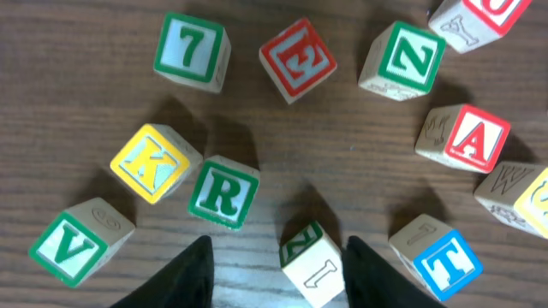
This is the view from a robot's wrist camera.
Prompt: Looking at the picture, what's the actual width of the yellow-faced cube at column 157, row 159 (centimeters)? Answer in JSON.
Response: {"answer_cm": 3}

Prompt: Tell me the distance from the camera to the yellow-faced cube at column 157, row 159. Answer in centimeters. Answer in JSON.
Response: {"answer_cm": 14}

Prompt: distance camera the red-lettered cube at column 297, row 60
Answer in centimeters. Answer in JSON.
Response: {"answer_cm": 14}

